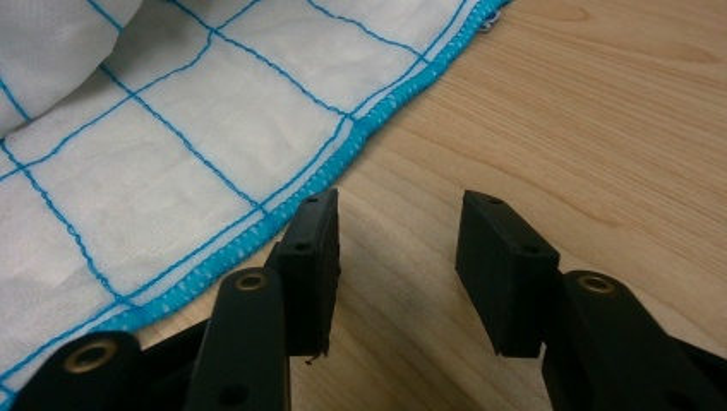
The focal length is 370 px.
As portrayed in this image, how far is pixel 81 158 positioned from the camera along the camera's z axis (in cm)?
13.9

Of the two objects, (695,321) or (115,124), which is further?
(115,124)

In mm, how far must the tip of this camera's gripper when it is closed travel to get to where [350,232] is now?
14

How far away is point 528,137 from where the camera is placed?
13.3cm

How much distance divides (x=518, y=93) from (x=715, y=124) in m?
0.068

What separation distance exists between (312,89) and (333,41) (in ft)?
0.099

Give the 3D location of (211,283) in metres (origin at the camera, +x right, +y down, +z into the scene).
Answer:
(-0.046, 0.024, 0.113)

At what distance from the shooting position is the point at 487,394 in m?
0.094

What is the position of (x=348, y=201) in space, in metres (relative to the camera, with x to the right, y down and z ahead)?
(-0.005, -0.001, 0.124)

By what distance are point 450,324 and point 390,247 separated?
0.093ft

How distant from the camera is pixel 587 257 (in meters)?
0.110

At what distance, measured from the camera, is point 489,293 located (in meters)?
0.078

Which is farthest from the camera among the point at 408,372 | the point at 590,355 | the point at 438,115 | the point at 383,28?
the point at 383,28

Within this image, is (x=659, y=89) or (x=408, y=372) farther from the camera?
(x=659, y=89)

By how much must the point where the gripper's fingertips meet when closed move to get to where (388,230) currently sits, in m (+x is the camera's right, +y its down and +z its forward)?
(-0.001, 0.001, 0.006)

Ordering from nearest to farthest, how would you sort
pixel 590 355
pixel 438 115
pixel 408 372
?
pixel 590 355, pixel 408 372, pixel 438 115

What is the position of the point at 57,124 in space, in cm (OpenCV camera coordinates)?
(-12.3, -3.3, 14.9)

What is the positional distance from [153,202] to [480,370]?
0.116 m

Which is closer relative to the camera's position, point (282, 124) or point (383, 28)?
point (282, 124)

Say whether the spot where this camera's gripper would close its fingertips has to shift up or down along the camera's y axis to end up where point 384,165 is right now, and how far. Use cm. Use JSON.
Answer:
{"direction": "up", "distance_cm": 2.0}

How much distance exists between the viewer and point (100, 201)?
129 mm

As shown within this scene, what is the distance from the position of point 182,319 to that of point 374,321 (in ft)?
0.184

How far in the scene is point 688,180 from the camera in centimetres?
12.1

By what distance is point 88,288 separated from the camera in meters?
0.114

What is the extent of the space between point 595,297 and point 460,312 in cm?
4.6

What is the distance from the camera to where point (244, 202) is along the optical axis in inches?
4.95

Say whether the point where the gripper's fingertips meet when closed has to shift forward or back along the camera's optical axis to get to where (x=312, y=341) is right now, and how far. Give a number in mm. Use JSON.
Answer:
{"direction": "back", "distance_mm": 40}
